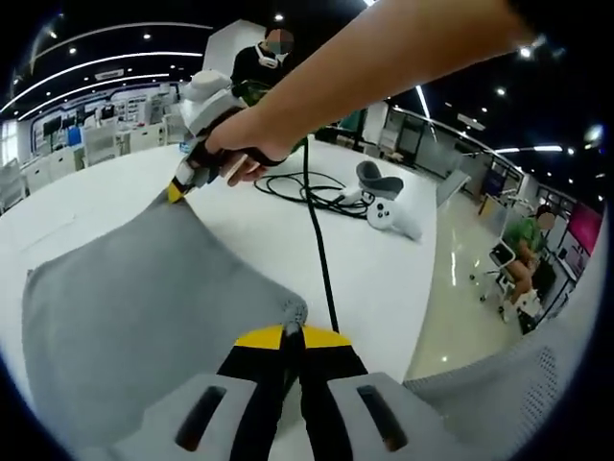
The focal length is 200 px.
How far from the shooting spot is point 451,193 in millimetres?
718

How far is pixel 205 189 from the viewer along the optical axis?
43.6cm

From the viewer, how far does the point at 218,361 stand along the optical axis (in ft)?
0.450

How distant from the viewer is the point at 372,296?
0.831ft

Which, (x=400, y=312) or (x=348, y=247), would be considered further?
(x=348, y=247)

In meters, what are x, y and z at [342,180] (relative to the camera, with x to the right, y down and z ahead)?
(0.143, -0.183, 0.675)

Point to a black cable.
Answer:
(320, 249)

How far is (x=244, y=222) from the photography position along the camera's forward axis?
1.140ft

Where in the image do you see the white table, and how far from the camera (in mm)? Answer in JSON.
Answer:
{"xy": [384, 270], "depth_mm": 305}

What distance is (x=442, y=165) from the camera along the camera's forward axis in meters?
4.967

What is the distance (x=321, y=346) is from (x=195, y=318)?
0.142 metres

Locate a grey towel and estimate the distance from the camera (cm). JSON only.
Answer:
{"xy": [145, 307], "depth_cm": 15.5}

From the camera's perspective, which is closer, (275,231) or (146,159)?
(275,231)

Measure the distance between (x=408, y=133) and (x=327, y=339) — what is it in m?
7.030

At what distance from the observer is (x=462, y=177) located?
724 mm

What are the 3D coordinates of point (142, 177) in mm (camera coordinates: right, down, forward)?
(-473, -166, 450)

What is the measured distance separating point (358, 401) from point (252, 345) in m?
0.056

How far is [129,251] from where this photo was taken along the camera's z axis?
0.653 ft

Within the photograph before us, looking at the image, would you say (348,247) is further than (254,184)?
No

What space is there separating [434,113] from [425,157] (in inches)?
59.50
